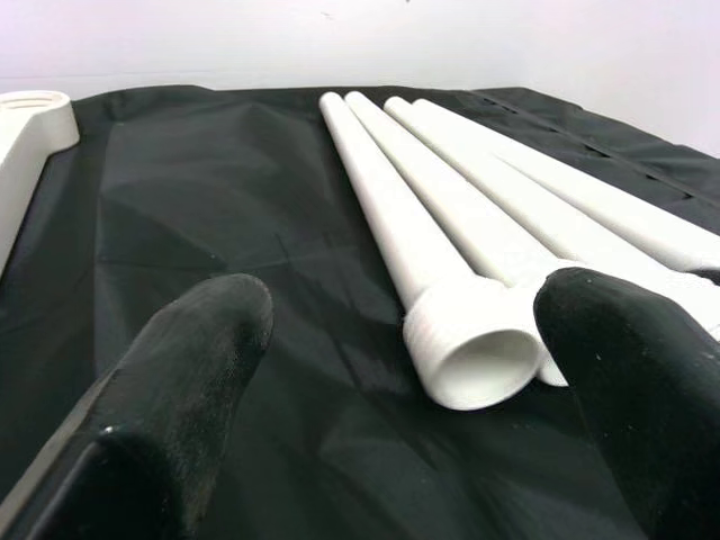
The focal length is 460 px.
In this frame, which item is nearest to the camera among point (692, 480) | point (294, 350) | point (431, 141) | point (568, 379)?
point (692, 480)

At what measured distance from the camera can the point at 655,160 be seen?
0.488m

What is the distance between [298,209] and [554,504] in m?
0.224

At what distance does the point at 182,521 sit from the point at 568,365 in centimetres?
7.1

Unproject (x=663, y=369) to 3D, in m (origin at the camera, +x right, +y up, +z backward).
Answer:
(0.042, -0.014, -0.063)

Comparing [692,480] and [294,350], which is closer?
[692,480]

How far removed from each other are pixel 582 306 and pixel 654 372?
21 millimetres

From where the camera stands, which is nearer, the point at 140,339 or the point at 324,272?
the point at 140,339

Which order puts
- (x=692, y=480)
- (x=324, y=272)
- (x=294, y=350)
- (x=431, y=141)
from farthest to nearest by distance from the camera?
(x=431, y=141) → (x=324, y=272) → (x=294, y=350) → (x=692, y=480)

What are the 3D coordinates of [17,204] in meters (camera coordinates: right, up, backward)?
(-0.214, 0.040, -0.279)

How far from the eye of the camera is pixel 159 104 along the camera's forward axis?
1.367 feet

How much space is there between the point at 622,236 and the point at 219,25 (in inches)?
17.21

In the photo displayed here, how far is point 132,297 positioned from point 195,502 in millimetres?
174

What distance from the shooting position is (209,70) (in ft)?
1.627

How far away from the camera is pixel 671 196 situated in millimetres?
416

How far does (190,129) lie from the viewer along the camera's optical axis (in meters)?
0.387

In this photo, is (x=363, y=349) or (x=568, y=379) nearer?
(x=568, y=379)

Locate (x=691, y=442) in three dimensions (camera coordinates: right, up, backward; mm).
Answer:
(42, -22, -58)

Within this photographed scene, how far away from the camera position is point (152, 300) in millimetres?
214

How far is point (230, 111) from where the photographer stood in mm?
419

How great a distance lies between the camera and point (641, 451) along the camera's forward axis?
67 millimetres

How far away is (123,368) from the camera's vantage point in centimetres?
6.1

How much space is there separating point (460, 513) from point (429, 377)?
49 mm
